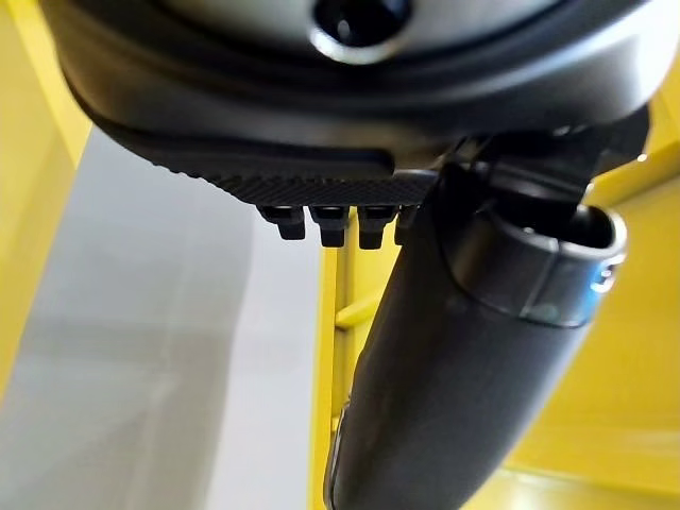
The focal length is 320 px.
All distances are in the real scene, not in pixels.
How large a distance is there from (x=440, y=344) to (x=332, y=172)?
42 millimetres

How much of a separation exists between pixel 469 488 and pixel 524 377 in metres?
0.039

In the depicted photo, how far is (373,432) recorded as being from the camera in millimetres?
82

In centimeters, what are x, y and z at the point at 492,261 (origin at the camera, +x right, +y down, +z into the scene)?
(2.4, -0.1, 5.7)

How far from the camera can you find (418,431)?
0.254ft

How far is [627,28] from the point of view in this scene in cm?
4.1

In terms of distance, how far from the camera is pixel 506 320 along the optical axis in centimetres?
6.2

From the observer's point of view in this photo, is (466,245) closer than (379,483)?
Yes

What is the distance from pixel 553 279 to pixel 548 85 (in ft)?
0.100

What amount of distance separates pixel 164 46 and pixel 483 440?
0.097m

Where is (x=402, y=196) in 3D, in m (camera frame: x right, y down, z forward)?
(0.012, -0.018, 0.080)

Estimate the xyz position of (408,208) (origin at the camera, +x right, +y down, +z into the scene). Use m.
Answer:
(0.021, -0.023, 0.127)

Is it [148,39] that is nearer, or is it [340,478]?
[148,39]

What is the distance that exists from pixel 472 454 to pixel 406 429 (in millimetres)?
17

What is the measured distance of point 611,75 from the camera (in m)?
0.047

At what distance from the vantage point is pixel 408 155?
6.0 cm

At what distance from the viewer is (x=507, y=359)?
66mm

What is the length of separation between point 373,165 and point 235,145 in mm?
26

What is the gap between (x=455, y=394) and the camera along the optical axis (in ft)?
0.233

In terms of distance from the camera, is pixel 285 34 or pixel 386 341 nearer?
pixel 285 34

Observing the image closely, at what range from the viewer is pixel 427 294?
2.56 inches
